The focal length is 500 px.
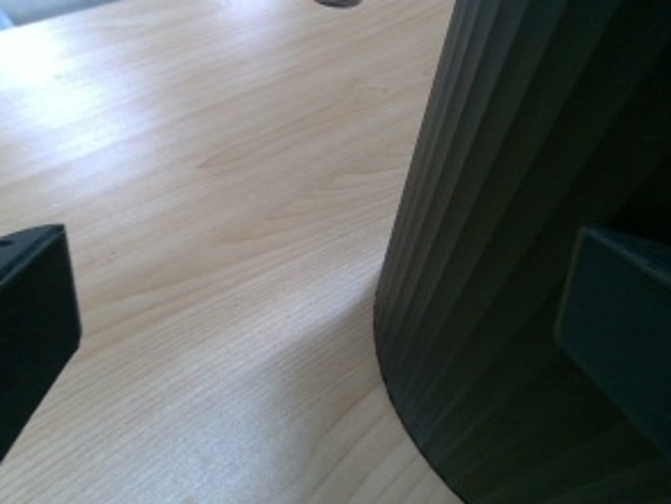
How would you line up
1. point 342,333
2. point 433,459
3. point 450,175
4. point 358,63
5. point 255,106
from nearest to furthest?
point 450,175 → point 433,459 → point 342,333 → point 255,106 → point 358,63

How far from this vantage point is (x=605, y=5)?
0.254 feet

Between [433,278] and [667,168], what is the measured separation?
8.5 centimetres

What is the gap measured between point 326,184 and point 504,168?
0.635 ft

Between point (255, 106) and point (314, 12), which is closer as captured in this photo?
point (255, 106)

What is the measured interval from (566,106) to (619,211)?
0.02 metres

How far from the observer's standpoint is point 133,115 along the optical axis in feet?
1.01

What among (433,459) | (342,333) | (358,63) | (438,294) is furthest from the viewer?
(358,63)

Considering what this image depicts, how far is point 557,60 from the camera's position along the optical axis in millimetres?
87

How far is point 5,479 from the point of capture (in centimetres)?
16.9

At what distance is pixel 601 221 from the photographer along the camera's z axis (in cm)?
9.0

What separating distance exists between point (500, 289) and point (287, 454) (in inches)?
4.56

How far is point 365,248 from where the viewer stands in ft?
0.87

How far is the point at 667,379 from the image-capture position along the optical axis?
0.236 feet

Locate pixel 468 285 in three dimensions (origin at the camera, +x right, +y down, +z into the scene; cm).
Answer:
(3.4, 0.9, 13.4)

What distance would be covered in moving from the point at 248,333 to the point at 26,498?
0.10 metres

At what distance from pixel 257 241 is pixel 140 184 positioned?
0.253 feet

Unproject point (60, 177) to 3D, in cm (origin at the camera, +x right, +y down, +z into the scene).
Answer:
(-15.4, -4.2, 26.5)

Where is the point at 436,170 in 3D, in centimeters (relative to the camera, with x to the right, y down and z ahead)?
(2.9, -2.3, 14.6)

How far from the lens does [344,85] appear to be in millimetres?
361

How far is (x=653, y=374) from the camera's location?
0.07m

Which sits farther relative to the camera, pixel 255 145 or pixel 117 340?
pixel 255 145

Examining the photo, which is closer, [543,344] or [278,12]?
[543,344]
